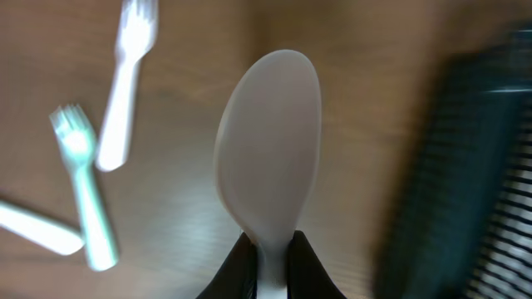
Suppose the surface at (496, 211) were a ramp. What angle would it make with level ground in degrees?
84
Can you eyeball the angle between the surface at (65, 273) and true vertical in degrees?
90
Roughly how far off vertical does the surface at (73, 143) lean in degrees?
83
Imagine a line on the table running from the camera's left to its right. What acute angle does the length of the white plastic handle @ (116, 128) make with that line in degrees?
78
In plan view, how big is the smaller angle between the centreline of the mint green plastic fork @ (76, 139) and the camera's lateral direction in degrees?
79
